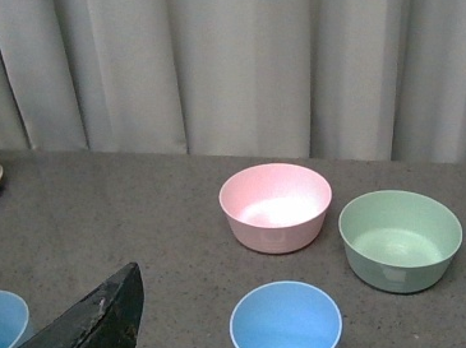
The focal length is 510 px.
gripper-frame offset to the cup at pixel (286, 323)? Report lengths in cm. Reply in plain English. You'd move 1.9 centimetres to the left, 23.9 centimetres down and 20.7 centimetres forward.
